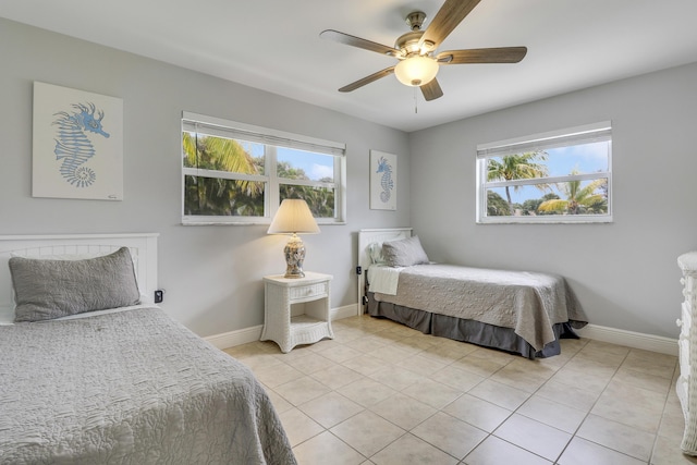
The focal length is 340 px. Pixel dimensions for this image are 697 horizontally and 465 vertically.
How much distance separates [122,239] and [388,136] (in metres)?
3.18

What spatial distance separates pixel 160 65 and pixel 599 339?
441 cm

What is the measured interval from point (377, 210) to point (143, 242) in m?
2.58

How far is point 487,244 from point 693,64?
2.21 m

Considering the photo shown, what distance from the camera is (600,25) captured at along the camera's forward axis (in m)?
2.15

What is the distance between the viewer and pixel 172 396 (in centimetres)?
95

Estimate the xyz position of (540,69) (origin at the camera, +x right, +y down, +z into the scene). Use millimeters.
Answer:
(1570, -1334, 2752)

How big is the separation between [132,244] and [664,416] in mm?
3496

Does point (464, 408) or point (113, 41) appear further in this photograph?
point (113, 41)

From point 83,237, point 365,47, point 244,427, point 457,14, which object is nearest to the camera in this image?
point 244,427

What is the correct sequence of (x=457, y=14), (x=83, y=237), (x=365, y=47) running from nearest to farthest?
(x=457, y=14), (x=365, y=47), (x=83, y=237)

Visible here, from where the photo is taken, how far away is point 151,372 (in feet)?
3.60

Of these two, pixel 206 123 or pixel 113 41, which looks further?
pixel 206 123

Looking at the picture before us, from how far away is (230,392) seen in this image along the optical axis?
1.02m

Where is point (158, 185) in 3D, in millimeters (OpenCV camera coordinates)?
(-1466, -361, 2600)

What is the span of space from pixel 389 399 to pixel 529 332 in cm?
132

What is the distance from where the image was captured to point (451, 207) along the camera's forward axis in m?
4.21

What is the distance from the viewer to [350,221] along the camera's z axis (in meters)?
3.90

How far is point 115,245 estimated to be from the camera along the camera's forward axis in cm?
238

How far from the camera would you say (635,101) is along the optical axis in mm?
2900

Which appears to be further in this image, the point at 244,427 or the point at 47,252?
the point at 47,252

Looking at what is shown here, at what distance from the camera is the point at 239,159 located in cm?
310

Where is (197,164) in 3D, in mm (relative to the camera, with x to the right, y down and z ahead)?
(-1280, -573, 2859)
